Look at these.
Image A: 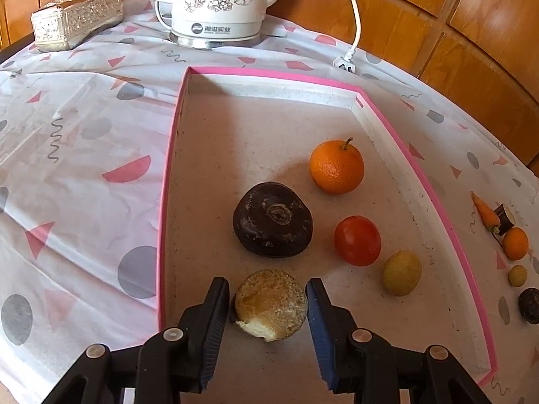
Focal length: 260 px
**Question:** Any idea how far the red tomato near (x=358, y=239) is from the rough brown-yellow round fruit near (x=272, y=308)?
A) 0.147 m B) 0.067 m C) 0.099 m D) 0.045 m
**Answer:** B) 0.067 m

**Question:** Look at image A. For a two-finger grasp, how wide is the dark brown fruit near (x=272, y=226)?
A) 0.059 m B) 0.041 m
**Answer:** B) 0.041 m

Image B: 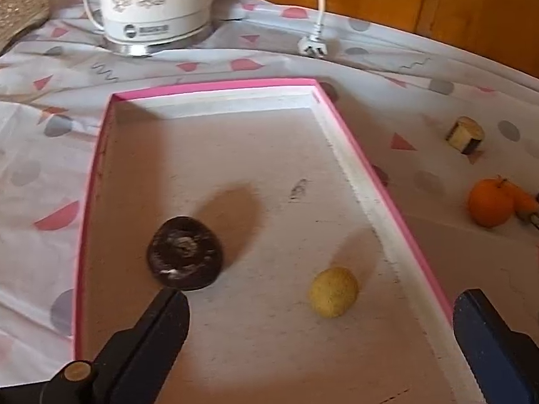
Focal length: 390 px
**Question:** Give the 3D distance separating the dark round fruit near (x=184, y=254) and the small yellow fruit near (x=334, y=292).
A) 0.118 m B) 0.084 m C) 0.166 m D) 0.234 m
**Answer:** B) 0.084 m

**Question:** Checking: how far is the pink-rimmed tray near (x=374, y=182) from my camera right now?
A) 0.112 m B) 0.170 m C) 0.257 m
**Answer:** C) 0.257 m

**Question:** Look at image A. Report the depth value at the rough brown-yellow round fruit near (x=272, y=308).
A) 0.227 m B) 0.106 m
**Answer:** B) 0.106 m

